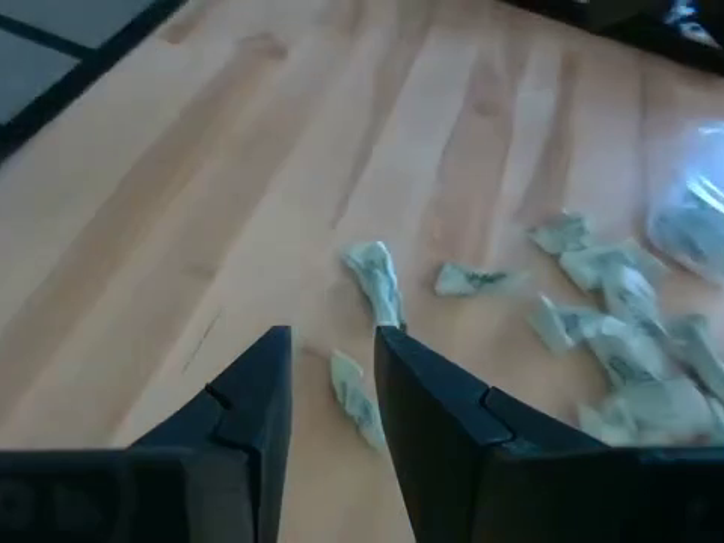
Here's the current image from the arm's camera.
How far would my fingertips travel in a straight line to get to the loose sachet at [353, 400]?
About 12.0 centimeters from the loose sachet at [353, 400].

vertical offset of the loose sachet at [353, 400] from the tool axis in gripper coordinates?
Move 7.7 centimeters down.

